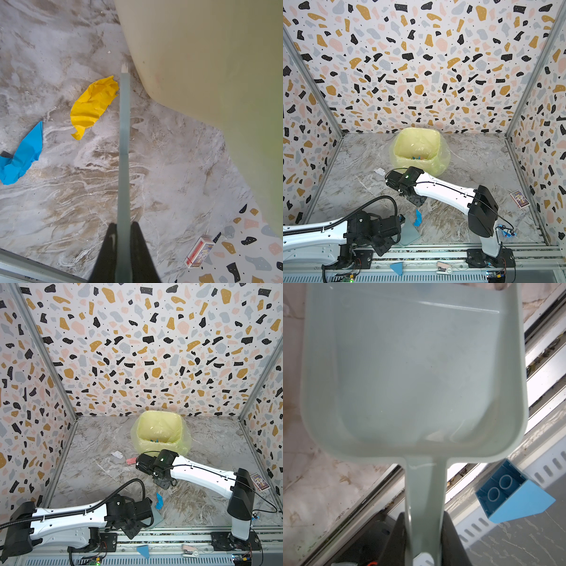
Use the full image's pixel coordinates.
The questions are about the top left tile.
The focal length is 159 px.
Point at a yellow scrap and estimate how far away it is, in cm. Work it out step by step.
Position in the image: (92, 108)
Opposite edges: (73, 126), (113, 79)
Apparent span = √((113 - 73)² + (126 - 79)²) = 62 px
Real span ≈ 7.3 cm
Distance = focal length × real span / apparent span = 159 × 7.3 / 62 = 18.7 cm
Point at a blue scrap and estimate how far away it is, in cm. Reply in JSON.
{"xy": [15, 159], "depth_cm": 18.1}
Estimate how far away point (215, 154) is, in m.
0.351
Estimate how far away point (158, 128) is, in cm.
25.9
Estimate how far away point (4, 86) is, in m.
0.159
